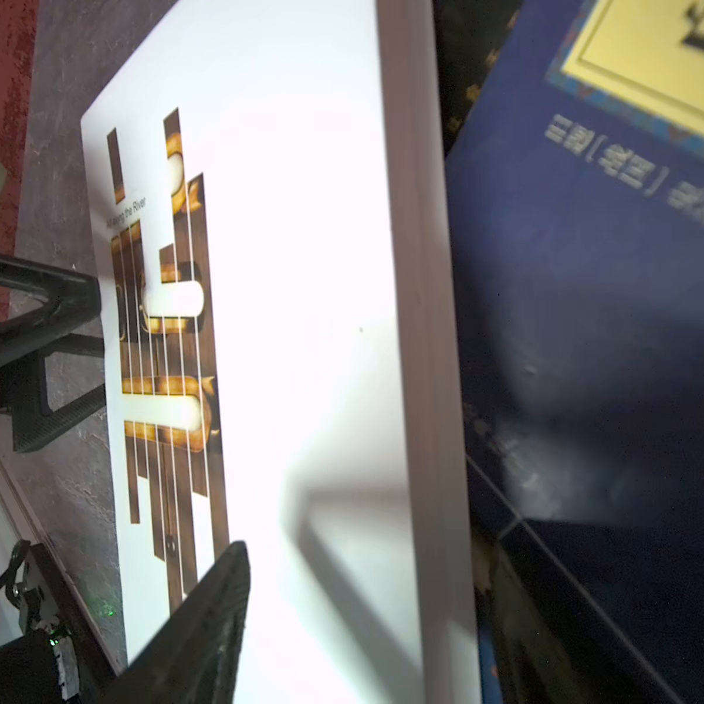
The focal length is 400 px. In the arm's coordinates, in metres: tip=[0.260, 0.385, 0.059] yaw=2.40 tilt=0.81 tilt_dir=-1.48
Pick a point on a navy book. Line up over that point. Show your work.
Navy book: pixel (660, 365)
Where the gripper would land: (359, 568)
Gap right in the image ≈ 0.058 m
Gap up in the image ≈ 0.045 m
Image right, in the arm's axes = (cos(yaw), sin(yaw)) = (cos(2.40), sin(2.40)) = (-0.737, 0.675)
Image up, in the arm's axes = (-sin(yaw), cos(yaw)) = (-0.675, -0.737)
Move = gap right · image right + gap up · image up = 0.058 · (-0.737, 0.675) + 0.045 · (-0.675, -0.737) = (-0.073, 0.006) m
New position = tip + move = (0.260, 0.385) + (-0.073, 0.006) = (0.187, 0.391) m
Distance to move = √((-0.073)² + 0.006²) = 0.073 m
Already lined up (within 0.02 m)? 0.073 ≥ 0.02, so no
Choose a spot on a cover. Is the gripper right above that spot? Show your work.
Cover: pixel (294, 305)
Where the gripper would land: (359, 568)
Gap right in the image ≈ -0.015 m
Gap up in the image ≈ 0.059 m
Image right, in the arm's axes = (cos(yaw), sin(yaw)) = (cos(2.40), sin(2.40)) = (-0.737, 0.675)
Image up, in the arm's axes = (-sin(yaw), cos(yaw)) = (-0.675, -0.737)
Move = gap right · image right + gap up · image up = -0.015 · (-0.737, 0.675) + 0.059 · (-0.675, -0.737) = (-0.029, -0.054) m
New position = tip + move = (0.260, 0.385) + (-0.029, -0.054) = (0.231, 0.331) m
Distance to move = √((-0.029)² + (-0.054)²) = 0.061 m
Lined up (within 0.02 m)? 0.061 ≥ 0.02, so no
